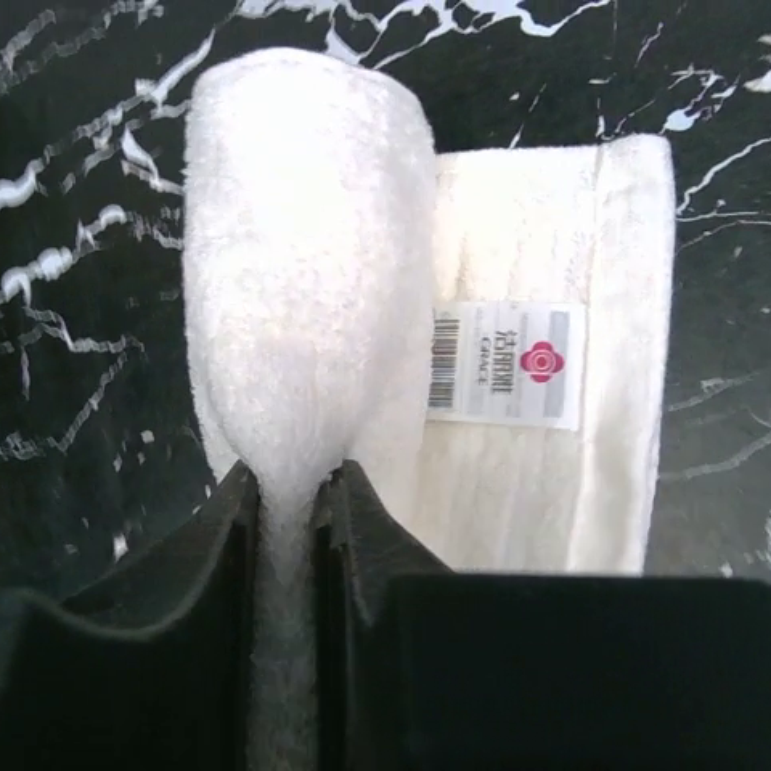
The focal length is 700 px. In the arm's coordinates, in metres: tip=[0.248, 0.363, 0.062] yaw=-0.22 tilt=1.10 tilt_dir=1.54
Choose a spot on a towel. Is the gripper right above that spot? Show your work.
Towel: pixel (310, 161)
Spot straight below the gripper: (356, 484)
Gap right in the image ≈ 0.008 m (measured parallel to the ground, though from here the point appears left of the landing spot)
Gap up in the image ≈ 0.064 m
Image right, in the arm's axes = (cos(yaw), sin(yaw)) = (cos(-0.22), sin(-0.22)) = (0.976, -0.218)
Image up, in the arm's axes = (-sin(yaw), cos(yaw)) = (0.218, 0.976)
Move = gap right × image right + gap up × image up = 0.008 × (0.976, -0.218) + 0.064 × (0.218, 0.976) = (0.022, 0.061) m
New position = tip + move = (0.248, 0.363) + (0.022, 0.061) = (0.270, 0.424) m
Distance to move = √(0.022² + 0.061²) = 0.065 m
Lined up (within 0.02 m)? 0.065 ≥ 0.02, so no
